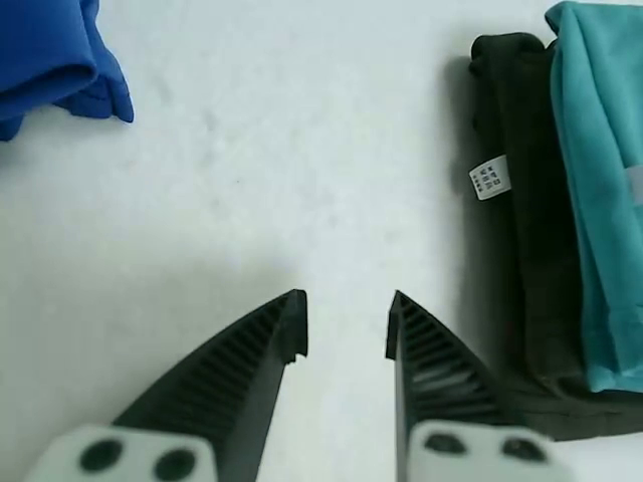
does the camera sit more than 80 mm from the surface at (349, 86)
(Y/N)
Y
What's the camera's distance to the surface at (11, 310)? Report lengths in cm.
The depth is 13.7 cm.
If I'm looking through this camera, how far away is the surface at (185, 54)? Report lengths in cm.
I'd say 18.2 cm.
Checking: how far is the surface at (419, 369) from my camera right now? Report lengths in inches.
Depth: 3.8 in.
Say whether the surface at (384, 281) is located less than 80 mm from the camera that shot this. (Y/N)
N
